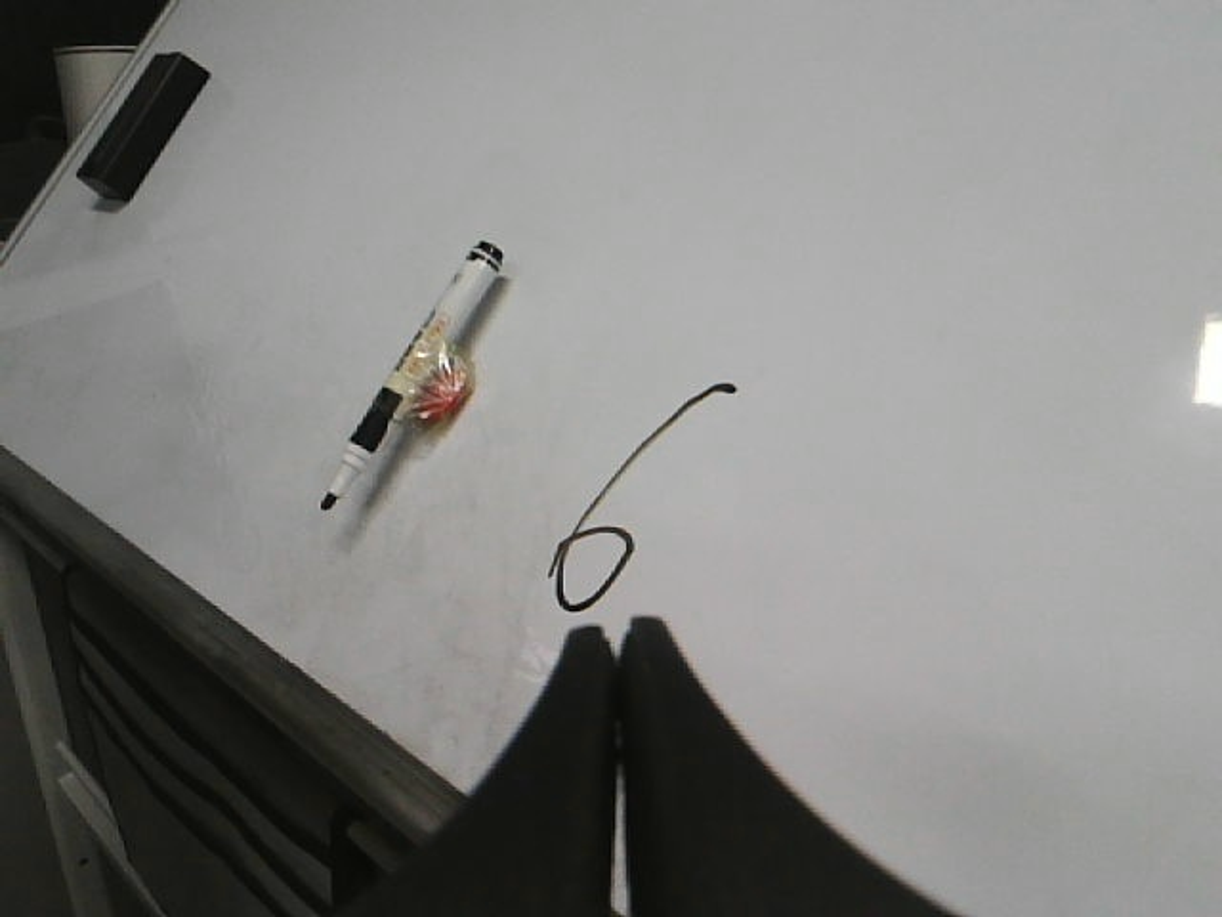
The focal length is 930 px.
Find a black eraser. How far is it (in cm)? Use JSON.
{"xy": [172, 81], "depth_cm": 73.0}
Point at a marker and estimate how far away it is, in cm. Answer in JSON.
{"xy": [468, 287], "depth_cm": 41.8}
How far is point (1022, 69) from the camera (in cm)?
33.1
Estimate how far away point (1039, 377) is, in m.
0.28
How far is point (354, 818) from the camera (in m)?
0.37
